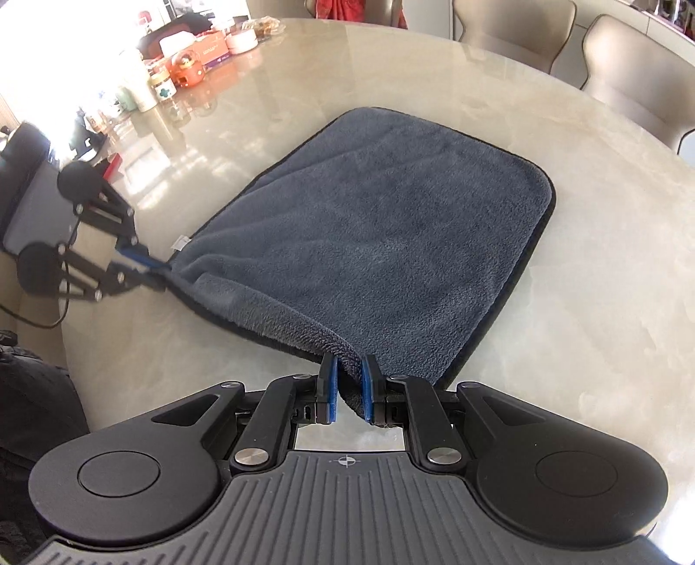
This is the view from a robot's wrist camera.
Input: I'd like the distance from the camera to the towel at (391,243).
(a) 13 centimeters
(b) 26 centimeters
(c) 6 centimeters
(d) 3 centimeters
Output: b
Input: The surface at (429,327) or the white care label at (180,241): which one is farther away from the camera?
(a) the surface at (429,327)
(b) the white care label at (180,241)
Output: b
Input: Checking: how far is the white care label at (180,241) from the towel at (391,243)?
(a) 22 centimeters
(b) 13 centimeters
(c) 61 centimeters
(d) 36 centimeters
Output: a
